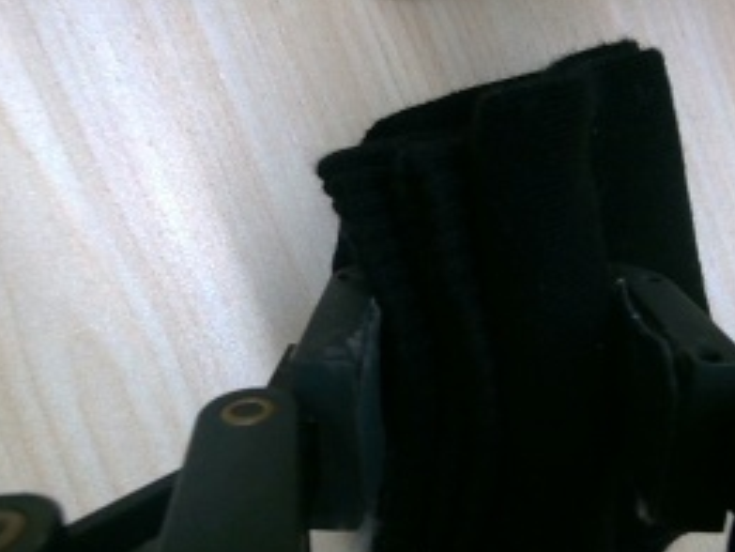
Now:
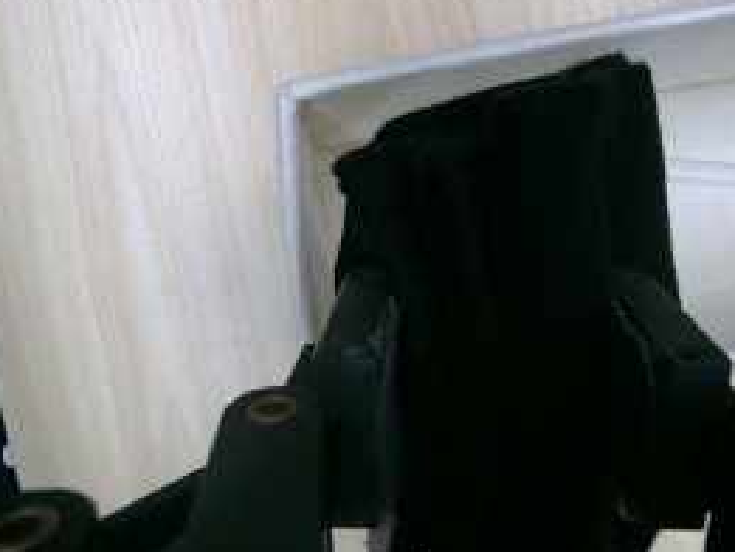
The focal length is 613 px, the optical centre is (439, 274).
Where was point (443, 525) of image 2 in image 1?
on the gripper
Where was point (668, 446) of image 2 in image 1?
on the gripper
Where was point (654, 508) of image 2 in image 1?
on the gripper
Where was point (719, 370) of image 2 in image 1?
on the gripper
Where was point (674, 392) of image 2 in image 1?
on the gripper
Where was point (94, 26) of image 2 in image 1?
out of view
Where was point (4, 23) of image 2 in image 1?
out of view
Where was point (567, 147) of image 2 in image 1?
on the gripper
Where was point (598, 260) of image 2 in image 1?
on the gripper
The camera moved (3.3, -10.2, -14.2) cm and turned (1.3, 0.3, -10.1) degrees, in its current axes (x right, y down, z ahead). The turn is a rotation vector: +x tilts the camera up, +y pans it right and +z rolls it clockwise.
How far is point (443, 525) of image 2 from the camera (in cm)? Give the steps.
Same point in image 1: it moves with the camera, so can't triangulate
Depth by eye ≈ 9.4 cm
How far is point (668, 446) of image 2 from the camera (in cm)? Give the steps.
Same point in image 1: it moves with the camera, so can't triangulate
Depth by eye ≈ 7.6 cm
